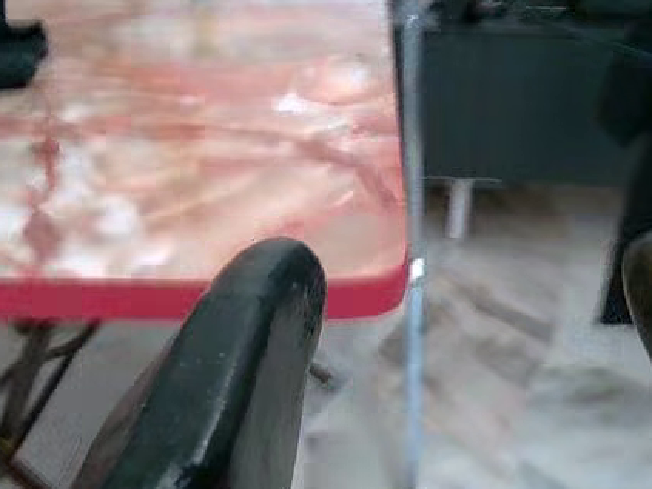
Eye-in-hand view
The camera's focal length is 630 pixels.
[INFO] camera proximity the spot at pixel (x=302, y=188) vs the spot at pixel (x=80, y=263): spot at pixel (x=80, y=263)
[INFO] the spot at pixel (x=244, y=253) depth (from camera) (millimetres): 90
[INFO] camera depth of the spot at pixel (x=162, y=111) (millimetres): 361
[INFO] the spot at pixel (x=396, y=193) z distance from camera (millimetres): 260
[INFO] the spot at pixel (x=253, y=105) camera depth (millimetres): 367
